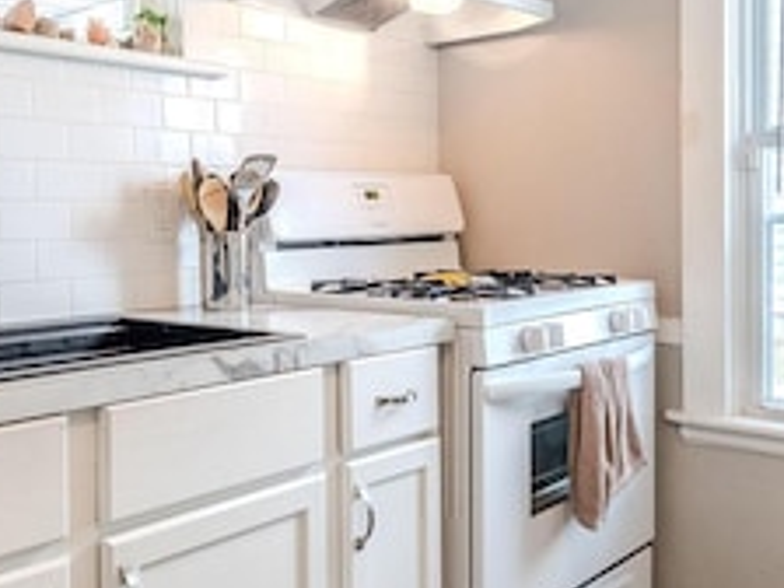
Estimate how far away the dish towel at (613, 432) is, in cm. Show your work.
Endpoints: (598, 360), (598, 528)
Real size ≈ 36.1 cm
Size in pixels = 528 - 360 = 168 px
Focal length ≈ 950 px
Distance = focal length · real size / size in pixels = 950 · 36.1 / 168 = 204.1 cm
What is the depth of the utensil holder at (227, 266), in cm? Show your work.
Endpoints: (231, 230), (231, 310)
Real size ≈ 18.2 cm
Size in pixels = 310 - 230 = 80 px
Distance = focal length · real size / size in pixels = 950 · 18.2 / 80 = 216.1 cm
